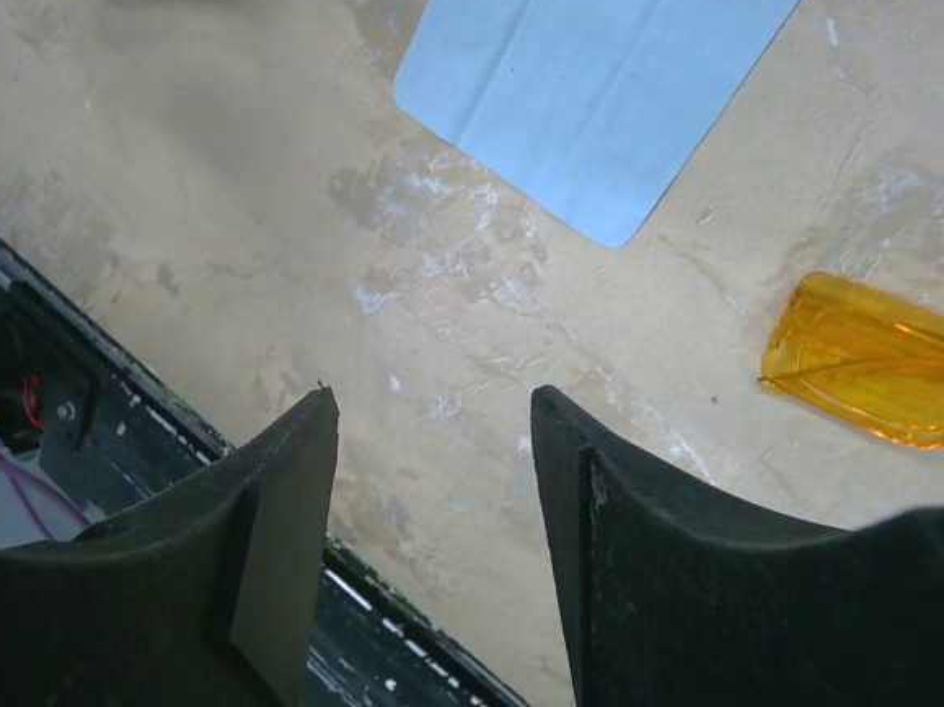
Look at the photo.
Q1. Along the approach axis, how far is the light blue cloth at pixel (579,54) ahead of the jaws? A rough figure will do.
A1. 7 inches

Q2. On which side, left or right, of the fingers is the light blue cloth at pixel (579,54)?
A2. Right

